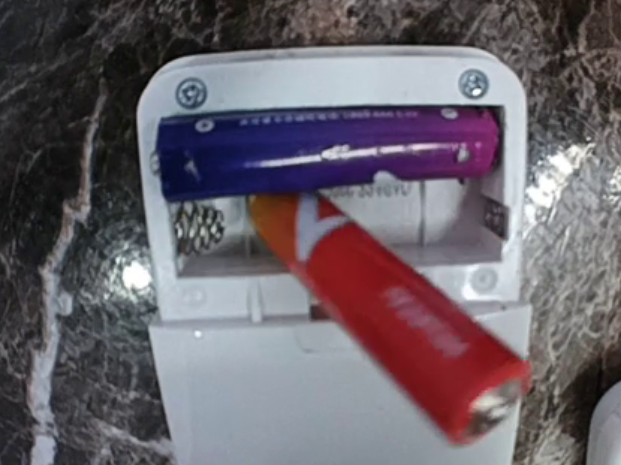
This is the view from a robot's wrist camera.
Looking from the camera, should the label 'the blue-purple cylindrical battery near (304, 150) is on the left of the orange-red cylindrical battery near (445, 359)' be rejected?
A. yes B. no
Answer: B
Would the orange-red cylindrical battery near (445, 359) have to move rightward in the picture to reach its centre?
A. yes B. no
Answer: B
